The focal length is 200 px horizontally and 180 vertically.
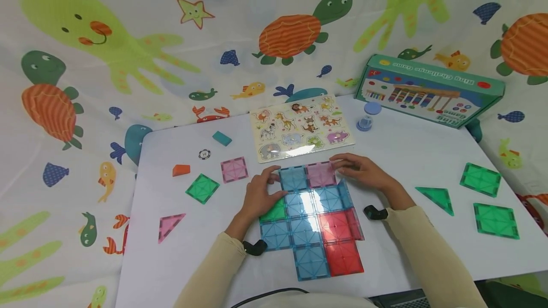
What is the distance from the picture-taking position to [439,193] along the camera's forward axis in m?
0.50

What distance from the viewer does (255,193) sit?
50.0 cm

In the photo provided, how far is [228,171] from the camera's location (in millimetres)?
604

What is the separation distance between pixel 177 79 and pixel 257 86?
0.685ft

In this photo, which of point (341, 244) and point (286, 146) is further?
point (286, 146)

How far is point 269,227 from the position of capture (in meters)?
0.52

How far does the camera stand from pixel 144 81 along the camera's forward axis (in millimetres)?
505

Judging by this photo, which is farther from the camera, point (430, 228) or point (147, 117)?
point (147, 117)

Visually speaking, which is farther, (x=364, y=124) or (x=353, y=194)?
(x=364, y=124)

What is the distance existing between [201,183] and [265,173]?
0.21 meters

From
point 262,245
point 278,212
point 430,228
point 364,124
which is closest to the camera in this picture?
point 430,228

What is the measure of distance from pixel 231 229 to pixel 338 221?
263 mm

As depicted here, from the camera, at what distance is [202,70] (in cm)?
49.9

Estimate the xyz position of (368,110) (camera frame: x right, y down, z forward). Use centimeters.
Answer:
(24.0, -13.0, 53.5)

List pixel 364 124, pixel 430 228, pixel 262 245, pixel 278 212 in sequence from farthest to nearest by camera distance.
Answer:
pixel 364 124 → pixel 278 212 → pixel 262 245 → pixel 430 228

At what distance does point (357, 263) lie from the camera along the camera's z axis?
0.46 m

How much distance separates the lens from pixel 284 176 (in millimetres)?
554

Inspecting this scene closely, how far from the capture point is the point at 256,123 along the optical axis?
2.177ft

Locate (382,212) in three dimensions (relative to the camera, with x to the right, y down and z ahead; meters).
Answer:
(0.244, 0.153, 0.471)

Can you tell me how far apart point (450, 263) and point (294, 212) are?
1.029ft

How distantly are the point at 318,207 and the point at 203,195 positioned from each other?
1.075ft

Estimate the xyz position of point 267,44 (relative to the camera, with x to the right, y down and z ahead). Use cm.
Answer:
(-2.7, -28.5, 46.7)

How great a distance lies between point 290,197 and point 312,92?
38.7cm
